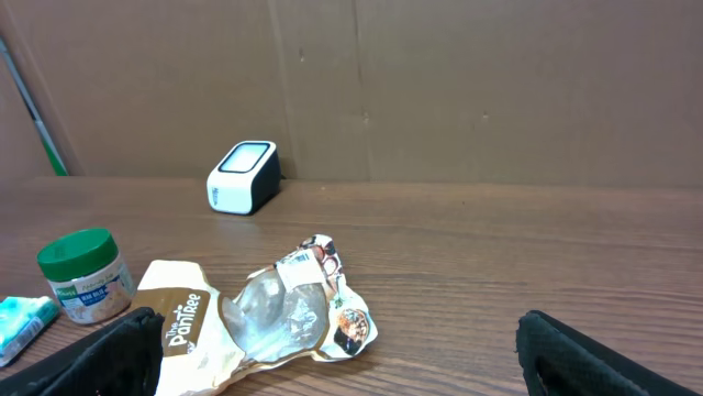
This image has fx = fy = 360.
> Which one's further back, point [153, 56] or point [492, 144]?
point [153, 56]
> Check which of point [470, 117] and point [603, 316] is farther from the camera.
point [470, 117]
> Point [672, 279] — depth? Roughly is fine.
35 cm
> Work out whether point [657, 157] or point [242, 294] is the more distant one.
point [657, 157]
